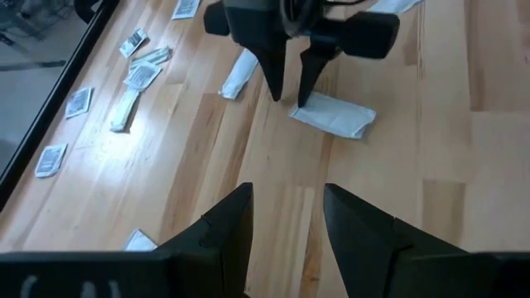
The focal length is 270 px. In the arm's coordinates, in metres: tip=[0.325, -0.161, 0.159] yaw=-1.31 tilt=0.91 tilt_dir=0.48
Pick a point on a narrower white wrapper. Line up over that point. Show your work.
Narrower white wrapper: at (239, 74)
Going straight down, the gripper lands at: (326, 257)
Error right in the image ~ -0.091 m
Error up in the image ~ 0.241 m
Image right, in the arm's axes = (cos(yaw), sin(yaw)) = (cos(-1.31), sin(-1.31)) = (0.258, -0.966)
Image up, in the arm's axes = (-sin(yaw), cos(yaw)) = (0.966, 0.258)
Move = error right * image right + error up * image up = -0.091 * (0.258, -0.966) + 0.241 * (0.966, 0.258) = (0.209, 0.150) m
New position = tip + move = (0.325, -0.161) + (0.209, 0.150) = (0.534, -0.011) m
Length of the move = sqrt(0.209**2 + 0.150**2) = 0.257 m
Already lined up (within 0.02 m)? 0.257 >= 0.02, so no
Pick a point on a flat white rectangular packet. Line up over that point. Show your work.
Flat white rectangular packet: at (331, 115)
Going straight down, the gripper lands at: (326, 257)
Error right in the image ~ 0.022 m
Error up in the image ~ 0.143 m
Image right, in the arm's axes = (cos(yaw), sin(yaw)) = (cos(-1.31), sin(-1.31)) = (0.258, -0.966)
Image up, in the arm's axes = (-sin(yaw), cos(yaw)) = (0.966, 0.258)
Move = error right * image right + error up * image up = 0.022 * (0.258, -0.966) + 0.143 * (0.966, 0.258) = (0.144, 0.016) m
New position = tip + move = (0.325, -0.161) + (0.144, 0.016) = (0.469, -0.145) m
Length of the move = sqrt(0.144**2 + 0.016**2) = 0.145 m
Already lined up (within 0.02 m)? 0.145 >= 0.02, so no
